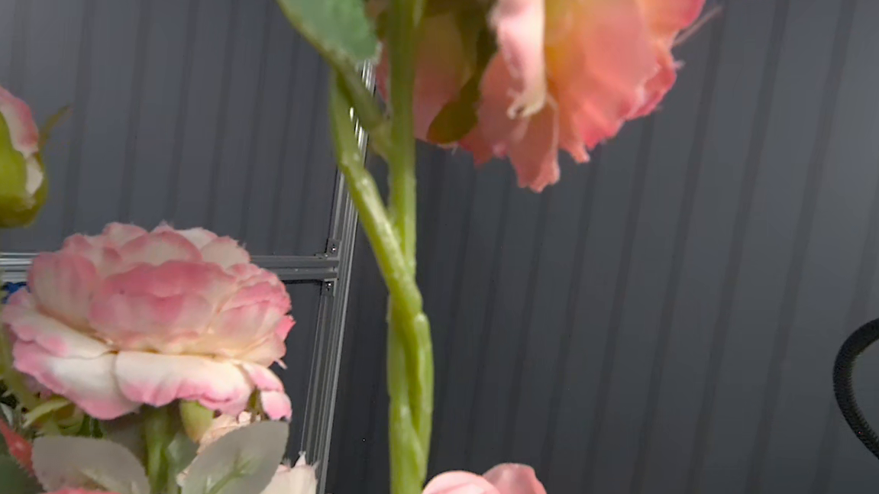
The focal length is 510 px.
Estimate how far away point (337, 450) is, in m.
0.903
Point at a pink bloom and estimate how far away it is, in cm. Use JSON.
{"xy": [143, 317], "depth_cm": 11.1}
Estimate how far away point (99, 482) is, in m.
0.117
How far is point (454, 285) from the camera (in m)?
0.774
